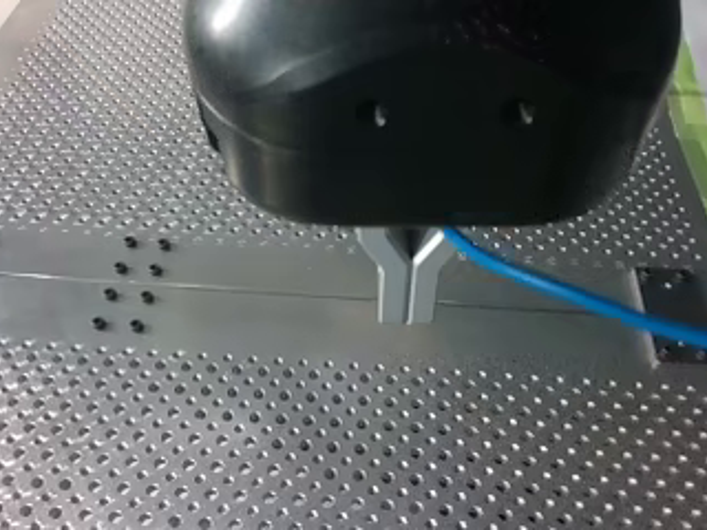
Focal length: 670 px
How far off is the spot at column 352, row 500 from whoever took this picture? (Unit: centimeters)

approx. 45.4 cm

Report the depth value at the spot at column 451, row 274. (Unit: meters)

approx. 0.589 m

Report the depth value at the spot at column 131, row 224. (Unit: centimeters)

approx. 62.0 cm

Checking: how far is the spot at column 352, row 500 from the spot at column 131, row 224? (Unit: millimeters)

approx. 328 mm

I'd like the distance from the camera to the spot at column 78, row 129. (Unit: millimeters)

approx. 708 mm

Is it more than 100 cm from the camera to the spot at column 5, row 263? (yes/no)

no

